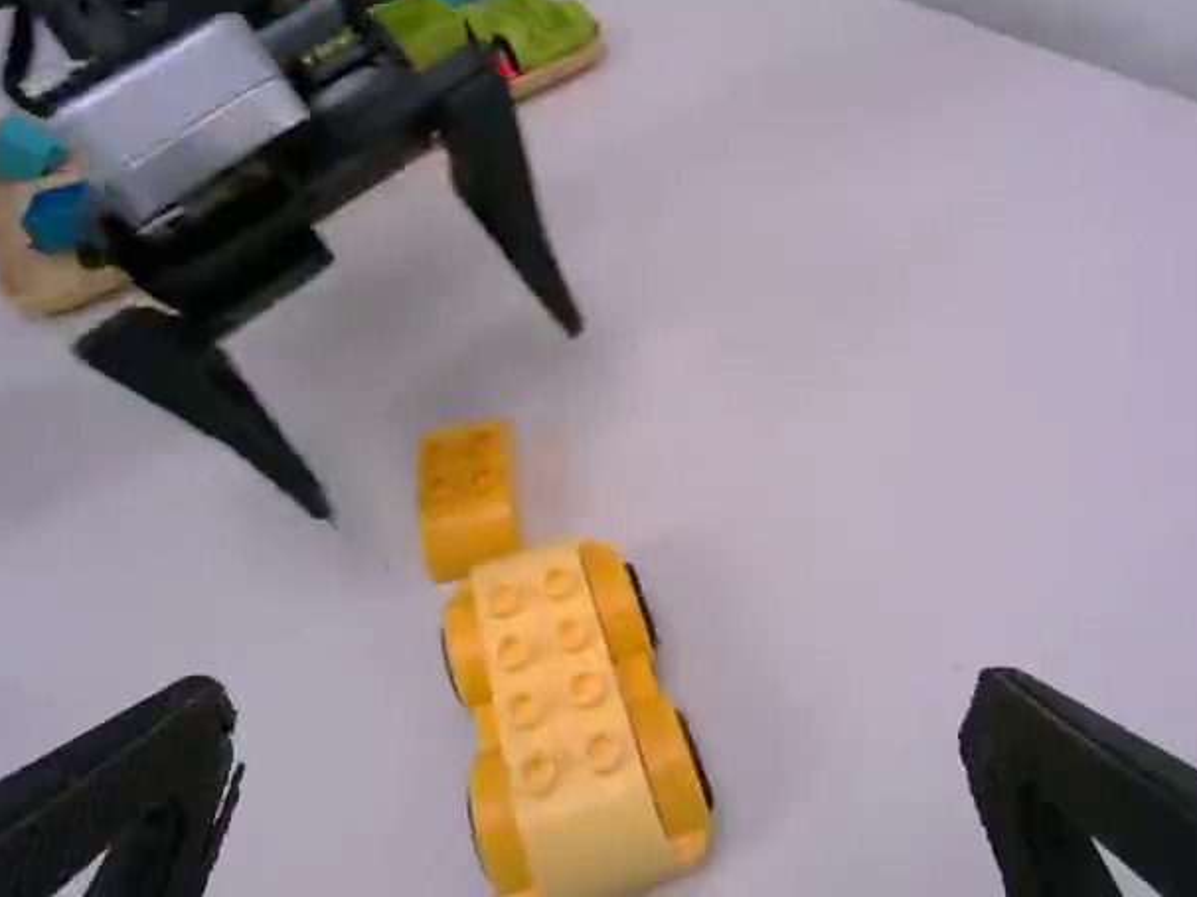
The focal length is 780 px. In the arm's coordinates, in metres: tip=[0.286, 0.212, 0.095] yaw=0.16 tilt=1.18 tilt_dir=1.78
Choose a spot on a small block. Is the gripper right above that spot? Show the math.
Small block: at (471, 496)
Where the gripper would land: below the picture
Offset right in the picture: about -0.059 m
Offset up in the picture: about 0.121 m
Picture right, in the arm's axes = (cos(yaw), sin(yaw)) = (cos(0.16), sin(0.16)) = (0.987, 0.159)
Picture up, in the arm's axes = (-sin(yaw), cos(yaw)) = (-0.159, 0.987)
Move = offset right * picture right + offset up * picture up = -0.059 * (0.987, 0.159) + 0.121 * (-0.159, 0.987) = (-0.077, 0.110) m
Target = tip + move = (0.286, 0.212) + (-0.077, 0.110) = (0.209, 0.322) m
Length of the move = sqrt((-0.077)^2 + 0.110^2) = 0.134 m
Lined up (within 0.02 m)? 0.134 >= 0.02, so no
